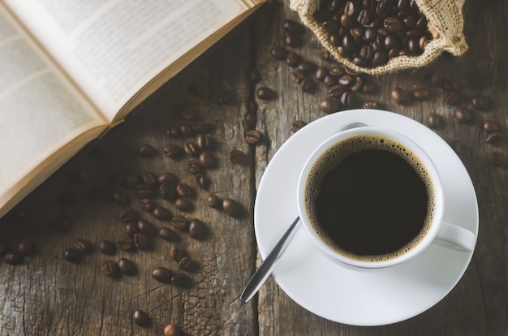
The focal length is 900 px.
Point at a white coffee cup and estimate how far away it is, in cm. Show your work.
Pixel: (414, 245)
Edges: (302, 169), (474, 245)
Size in the image = √((474 - 302)² + (245 - 169)²) = 188 px
Actual size ≈ 11.7 cm
Distance = focal length × actual size / size in the image = 900 × 11.7 / 188 = 56.0 cm
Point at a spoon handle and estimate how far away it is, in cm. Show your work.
Pixel: (269, 264)
Edges: (243, 302), (299, 218)
Size in the image = √((299 - 243)² + (302 - 218)²) = 101 px
Actual size ≈ 6.7 cm
Distance = focal length × actual size / size in the image = 900 × 6.7 / 101 = 59.7 cm
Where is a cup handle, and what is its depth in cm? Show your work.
Pixel: (455, 238)
Edges: (437, 232), (475, 243)
Size in the image = √((475 - 437)² + (243 - 232)²) = 40 px
Actual size ≈ 2.4 cm
Distance = focal length × actual size / size in the image = 900 × 2.4 / 40 = 54.0 cm
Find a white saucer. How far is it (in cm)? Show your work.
Pixel: (340, 280)
Edges: (259, 189), (462, 275)
Size in the image = √((462 - 259)² + (275 - 189)²) = 220 px
Actual size ≈ 14.5 cm
Distance = focal length × actual size / size in the image = 900 × 14.5 / 220 = 59.3 cm
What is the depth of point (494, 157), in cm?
65.9
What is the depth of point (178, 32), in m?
0.659
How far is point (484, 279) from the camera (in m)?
0.650
